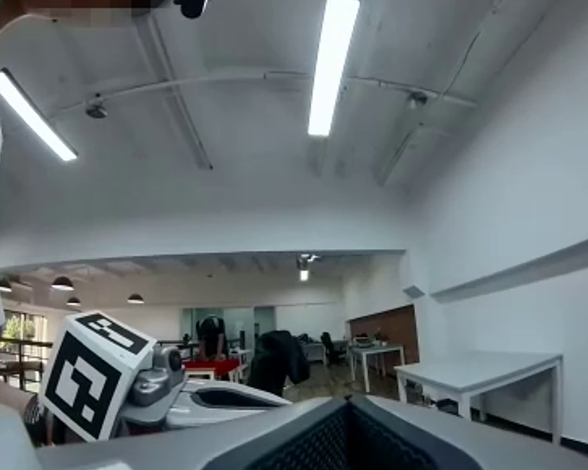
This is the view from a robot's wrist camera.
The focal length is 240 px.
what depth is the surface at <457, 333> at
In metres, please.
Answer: It's 2.30 meters away.
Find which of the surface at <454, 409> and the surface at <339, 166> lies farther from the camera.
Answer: Probably the surface at <339, 166>.
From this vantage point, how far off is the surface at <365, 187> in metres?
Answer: Roughly 3.47 meters from the viewpoint.
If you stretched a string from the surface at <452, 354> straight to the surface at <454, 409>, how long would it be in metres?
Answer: ~0.72 meters
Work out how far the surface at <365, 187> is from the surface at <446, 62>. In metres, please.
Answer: approx 1.98 meters
